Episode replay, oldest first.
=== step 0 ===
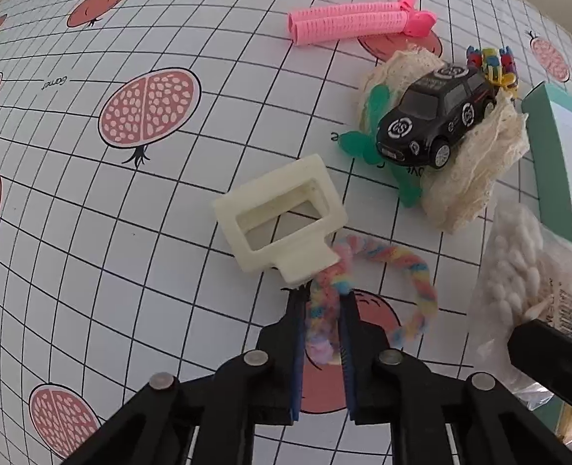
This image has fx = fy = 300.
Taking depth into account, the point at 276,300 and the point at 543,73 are 327 millimetres apart.
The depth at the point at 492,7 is 203 millimetres.
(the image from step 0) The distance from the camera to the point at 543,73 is 188 millimetres.
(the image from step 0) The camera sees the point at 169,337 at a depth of 159 millimetres.
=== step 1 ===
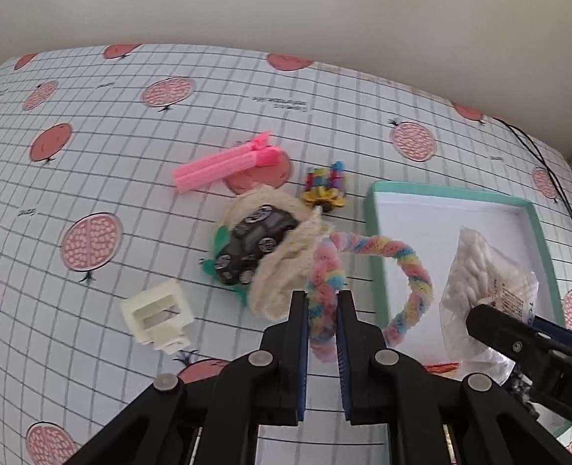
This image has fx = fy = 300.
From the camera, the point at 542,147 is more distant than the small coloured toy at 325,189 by 102 millimetres.
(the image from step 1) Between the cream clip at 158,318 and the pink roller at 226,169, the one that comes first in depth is the cream clip.
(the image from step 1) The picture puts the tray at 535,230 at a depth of 279 millimetres.
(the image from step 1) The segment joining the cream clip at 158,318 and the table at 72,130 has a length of 295 millimetres.
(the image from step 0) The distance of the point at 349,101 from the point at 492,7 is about 246 millimetres.
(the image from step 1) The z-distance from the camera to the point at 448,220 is 290 millimetres.
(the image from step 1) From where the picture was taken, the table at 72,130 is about 322 millimetres away.
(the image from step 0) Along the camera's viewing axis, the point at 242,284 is 161 millimetres out.
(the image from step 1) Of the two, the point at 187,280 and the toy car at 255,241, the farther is the point at 187,280.
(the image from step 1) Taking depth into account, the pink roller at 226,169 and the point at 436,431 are 277 millimetres apart.
